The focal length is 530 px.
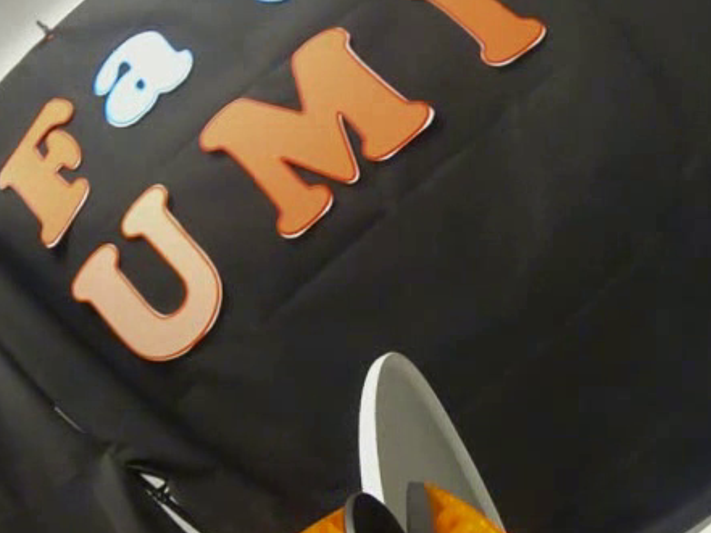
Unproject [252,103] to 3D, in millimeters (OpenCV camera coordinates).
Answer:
(-196, -350, 937)

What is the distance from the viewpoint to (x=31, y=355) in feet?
3.297

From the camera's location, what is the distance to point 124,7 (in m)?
1.021

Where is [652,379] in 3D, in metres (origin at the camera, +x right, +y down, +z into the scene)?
(0.528, 0.227, 0.819)

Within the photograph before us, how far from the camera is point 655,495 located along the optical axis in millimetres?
817

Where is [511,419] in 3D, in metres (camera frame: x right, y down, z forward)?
(0.271, 0.305, 0.857)

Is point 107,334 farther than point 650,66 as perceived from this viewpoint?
Yes

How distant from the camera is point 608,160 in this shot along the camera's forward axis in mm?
845

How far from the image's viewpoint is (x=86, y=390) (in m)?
0.997

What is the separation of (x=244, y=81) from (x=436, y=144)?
0.395 metres

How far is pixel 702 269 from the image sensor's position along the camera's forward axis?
80.8 cm

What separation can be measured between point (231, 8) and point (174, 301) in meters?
0.702

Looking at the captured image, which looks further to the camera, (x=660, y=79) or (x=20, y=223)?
(x=20, y=223)

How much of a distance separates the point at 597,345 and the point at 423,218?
39.5 centimetres

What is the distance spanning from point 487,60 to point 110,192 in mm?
788

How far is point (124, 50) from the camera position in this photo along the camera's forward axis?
39.60 inches

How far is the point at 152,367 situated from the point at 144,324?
10.2 cm

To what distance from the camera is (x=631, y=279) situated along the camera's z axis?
0.829 meters

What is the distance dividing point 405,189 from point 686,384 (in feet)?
2.152

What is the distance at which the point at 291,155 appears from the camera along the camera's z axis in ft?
3.013

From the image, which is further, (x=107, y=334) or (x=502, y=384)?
(x=107, y=334)
